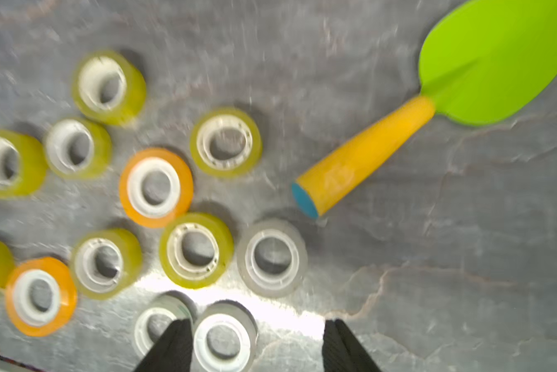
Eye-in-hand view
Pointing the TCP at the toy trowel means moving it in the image up.
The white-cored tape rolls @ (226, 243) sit 101 mm from the gripper's fingertips.
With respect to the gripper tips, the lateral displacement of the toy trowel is 159 mm to the right.
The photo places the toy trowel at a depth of 181 mm.
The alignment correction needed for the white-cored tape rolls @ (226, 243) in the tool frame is 20 mm to the left and 36 mm down.
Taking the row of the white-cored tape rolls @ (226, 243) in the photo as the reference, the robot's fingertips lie below it.
